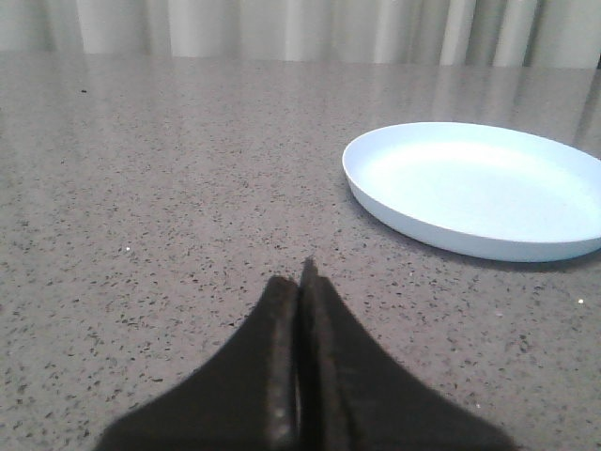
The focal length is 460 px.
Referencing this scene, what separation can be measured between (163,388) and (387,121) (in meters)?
0.355

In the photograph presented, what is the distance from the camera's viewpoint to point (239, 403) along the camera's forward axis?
0.064 meters

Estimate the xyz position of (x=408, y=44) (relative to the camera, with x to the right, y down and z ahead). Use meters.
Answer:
(0.166, -0.246, 0.712)

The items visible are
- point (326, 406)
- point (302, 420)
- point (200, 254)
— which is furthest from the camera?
point (200, 254)

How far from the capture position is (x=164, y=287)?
0.739 feet

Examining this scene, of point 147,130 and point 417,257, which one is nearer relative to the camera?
point 417,257

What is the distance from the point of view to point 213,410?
6.2cm

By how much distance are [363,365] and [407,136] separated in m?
0.329

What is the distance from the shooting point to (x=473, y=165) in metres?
0.368

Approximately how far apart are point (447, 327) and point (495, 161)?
0.689 feet

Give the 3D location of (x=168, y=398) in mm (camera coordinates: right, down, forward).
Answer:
(-19, 27, 65)

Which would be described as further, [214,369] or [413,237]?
[413,237]

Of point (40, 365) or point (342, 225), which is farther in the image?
point (342, 225)

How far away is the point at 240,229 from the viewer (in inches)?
10.74

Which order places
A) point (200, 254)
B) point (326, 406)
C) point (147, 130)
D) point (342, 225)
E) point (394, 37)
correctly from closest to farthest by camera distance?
point (326, 406), point (200, 254), point (342, 225), point (147, 130), point (394, 37)

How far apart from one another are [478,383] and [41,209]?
0.860 ft

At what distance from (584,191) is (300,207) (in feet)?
0.643

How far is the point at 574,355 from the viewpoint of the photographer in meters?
0.194

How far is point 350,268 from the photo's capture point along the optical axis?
9.56 inches

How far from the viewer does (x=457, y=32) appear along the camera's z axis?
690 mm

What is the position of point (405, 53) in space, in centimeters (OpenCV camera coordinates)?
(16.1, -23.5, 71.6)

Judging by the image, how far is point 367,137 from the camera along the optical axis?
36.3 cm

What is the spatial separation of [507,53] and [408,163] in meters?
0.460
